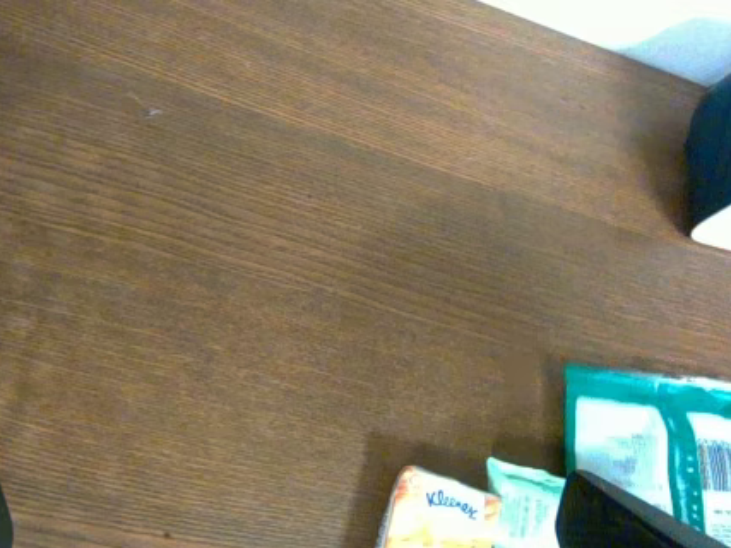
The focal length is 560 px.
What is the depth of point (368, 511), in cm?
30.3
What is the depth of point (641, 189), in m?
0.402
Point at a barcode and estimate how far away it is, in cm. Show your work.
Position in the image: (718, 451)
Edge pixels: (719, 442), (719, 490)
Span in the image = 490 - 442 = 48 px
True span: about 2.9 cm
Distance from the camera = focal length * true span / span in the image = 560 * 2.9 / 48 = 33.8 cm
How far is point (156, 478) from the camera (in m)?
0.282
